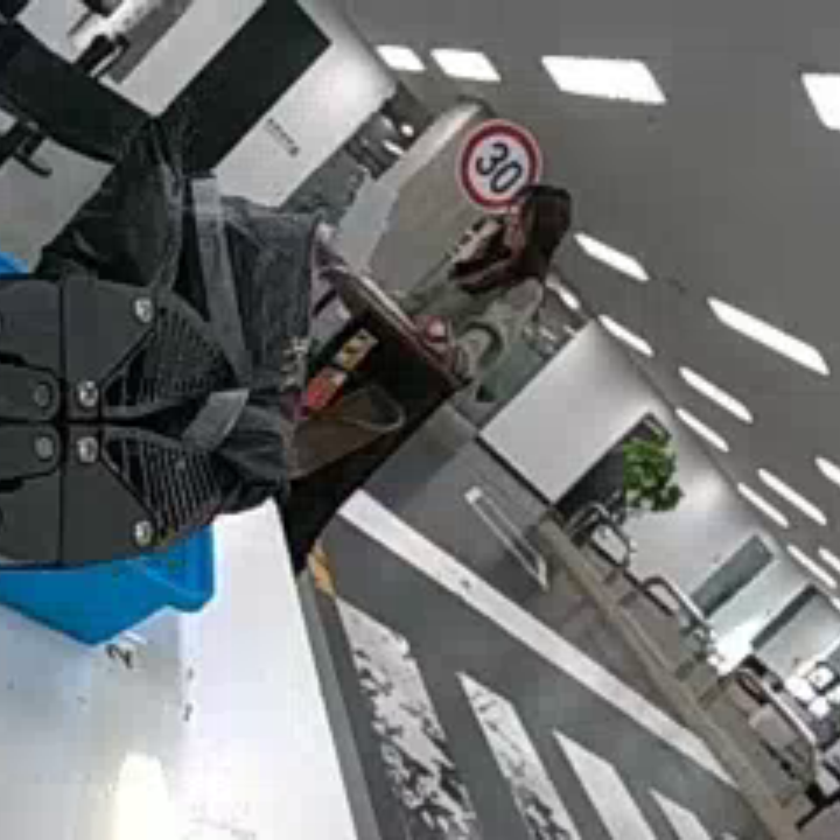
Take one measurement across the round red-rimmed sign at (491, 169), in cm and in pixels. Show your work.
Actual size: about 40.9 cm
Opposite edges: (467, 194), (526, 134)
Apparent size = sqrt((526 - 467)^2 + (194 - 134)^2) = 84 px
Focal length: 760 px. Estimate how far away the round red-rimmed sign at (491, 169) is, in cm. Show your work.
Distance = focal length * actual size / apparent size = 760 * 40.9 / 84 = 370.0 cm
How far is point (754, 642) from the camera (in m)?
6.58
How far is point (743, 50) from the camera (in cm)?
314.1
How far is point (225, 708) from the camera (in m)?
0.52
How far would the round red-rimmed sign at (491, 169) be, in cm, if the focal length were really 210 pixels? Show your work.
Distance = focal length * actual size / apparent size = 210 * 40.9 / 84 = 102.2 cm
